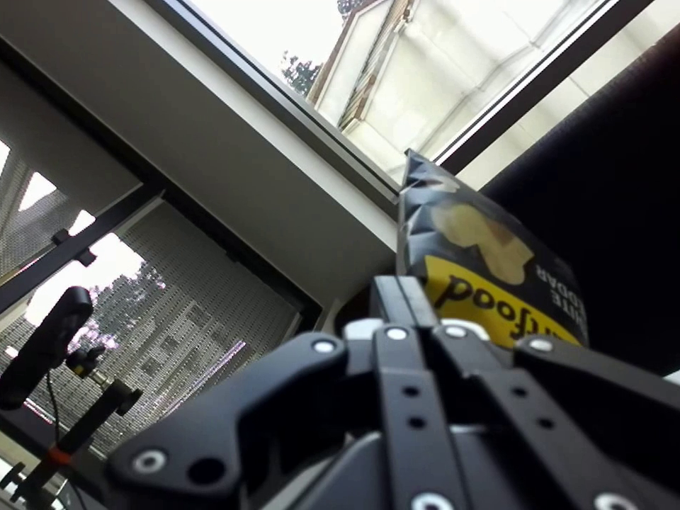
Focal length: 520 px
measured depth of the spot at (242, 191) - 4.0ft.
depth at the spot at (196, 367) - 3.4ft.
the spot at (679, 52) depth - 2.4ft.
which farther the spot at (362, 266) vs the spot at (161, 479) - The spot at (362, 266).
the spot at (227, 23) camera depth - 4.2ft.
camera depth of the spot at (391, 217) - 4.2ft.
